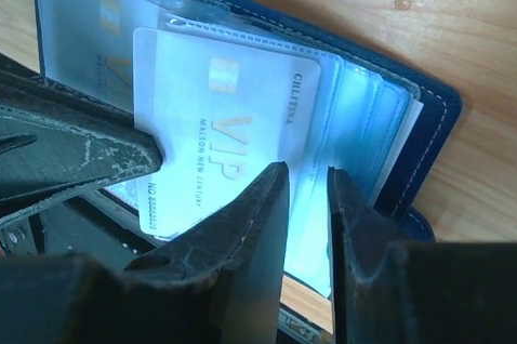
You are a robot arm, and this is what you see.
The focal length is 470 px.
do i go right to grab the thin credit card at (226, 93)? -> no
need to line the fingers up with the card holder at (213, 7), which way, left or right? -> left
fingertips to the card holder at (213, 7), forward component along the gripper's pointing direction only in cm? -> 3.3 cm
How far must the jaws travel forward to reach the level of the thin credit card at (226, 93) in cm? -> 1.5 cm
